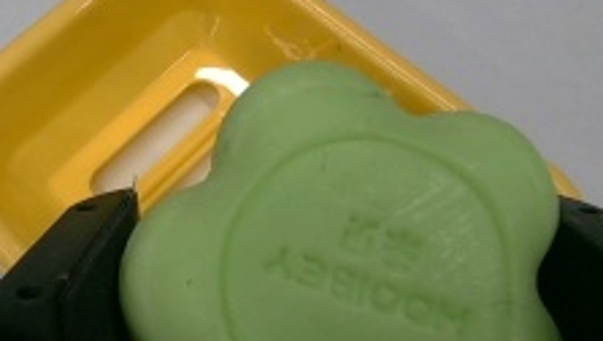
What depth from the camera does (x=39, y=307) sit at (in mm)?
64

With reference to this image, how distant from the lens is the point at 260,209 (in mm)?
72

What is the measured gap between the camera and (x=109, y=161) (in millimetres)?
152

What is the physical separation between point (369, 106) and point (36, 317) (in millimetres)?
49

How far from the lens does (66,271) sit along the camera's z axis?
0.07m

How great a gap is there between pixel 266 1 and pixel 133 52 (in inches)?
1.49

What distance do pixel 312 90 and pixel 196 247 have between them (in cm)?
2.6

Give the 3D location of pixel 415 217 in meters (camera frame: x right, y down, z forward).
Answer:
(0.014, 0.006, 0.072)

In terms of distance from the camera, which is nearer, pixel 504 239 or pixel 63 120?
pixel 504 239

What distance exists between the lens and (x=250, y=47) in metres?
0.16

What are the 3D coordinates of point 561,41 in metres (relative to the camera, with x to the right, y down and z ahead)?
(0.079, -0.039, 0.185)

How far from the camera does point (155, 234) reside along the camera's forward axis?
75 mm

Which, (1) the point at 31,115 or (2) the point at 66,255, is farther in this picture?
(1) the point at 31,115

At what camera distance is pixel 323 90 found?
80mm

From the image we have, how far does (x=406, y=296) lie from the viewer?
71mm

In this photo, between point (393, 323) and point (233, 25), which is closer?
point (393, 323)

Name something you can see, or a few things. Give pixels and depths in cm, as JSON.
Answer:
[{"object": "yellow soap dish", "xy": [58, 112], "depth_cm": 14.6}, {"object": "green flower-shaped soap", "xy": [347, 290], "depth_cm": 7.1}]

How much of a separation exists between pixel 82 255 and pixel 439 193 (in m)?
0.05
